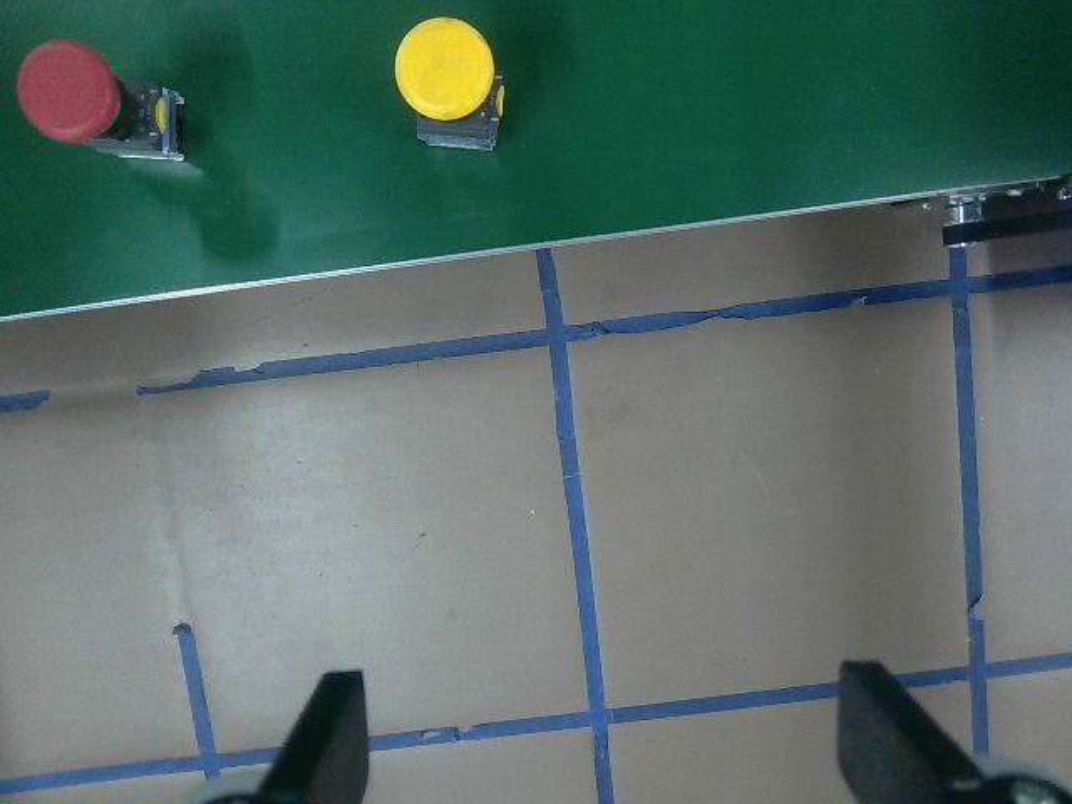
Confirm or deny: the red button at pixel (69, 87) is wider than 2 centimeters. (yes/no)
yes
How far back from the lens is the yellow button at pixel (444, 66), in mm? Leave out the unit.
318
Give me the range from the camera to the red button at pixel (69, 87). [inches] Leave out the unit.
12.0
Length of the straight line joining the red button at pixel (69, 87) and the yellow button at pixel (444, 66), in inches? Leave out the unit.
5.8
